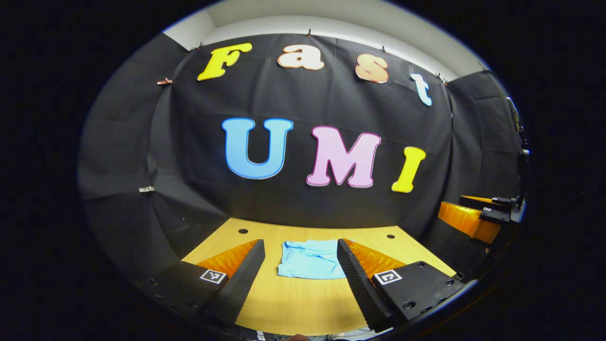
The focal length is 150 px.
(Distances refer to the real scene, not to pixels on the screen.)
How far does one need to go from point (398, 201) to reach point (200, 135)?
47.02 inches

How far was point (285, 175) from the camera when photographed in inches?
27.75

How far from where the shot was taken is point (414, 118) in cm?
67.8

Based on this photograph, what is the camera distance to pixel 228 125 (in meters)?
0.598

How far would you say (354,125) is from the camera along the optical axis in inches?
26.34

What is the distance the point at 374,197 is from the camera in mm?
795

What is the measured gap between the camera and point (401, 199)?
821mm

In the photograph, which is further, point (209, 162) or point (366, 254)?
point (209, 162)

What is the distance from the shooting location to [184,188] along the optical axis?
2.082ft

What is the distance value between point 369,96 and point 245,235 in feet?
3.351

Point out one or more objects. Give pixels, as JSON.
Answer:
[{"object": "wooden table", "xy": [303, 303]}]

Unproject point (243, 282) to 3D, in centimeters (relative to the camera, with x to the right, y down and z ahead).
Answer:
(-4.3, 8.4, 7.2)

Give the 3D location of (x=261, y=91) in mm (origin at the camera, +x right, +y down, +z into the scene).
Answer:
(-206, -423, 582)

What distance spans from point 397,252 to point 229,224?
3.034ft

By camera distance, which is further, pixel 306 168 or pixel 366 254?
pixel 306 168

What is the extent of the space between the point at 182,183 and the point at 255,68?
0.775 meters

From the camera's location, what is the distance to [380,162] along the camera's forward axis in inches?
28.82
